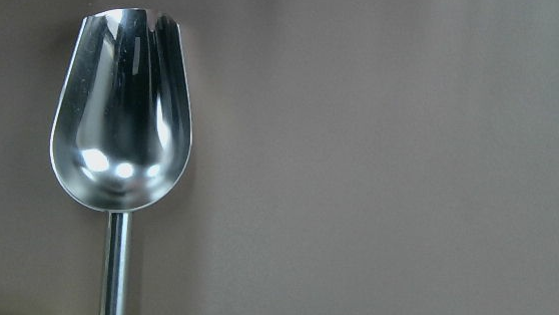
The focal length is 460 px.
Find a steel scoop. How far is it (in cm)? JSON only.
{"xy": [121, 119], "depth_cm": 32.2}
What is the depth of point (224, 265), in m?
0.359
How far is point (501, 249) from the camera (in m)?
0.359
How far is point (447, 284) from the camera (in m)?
0.361
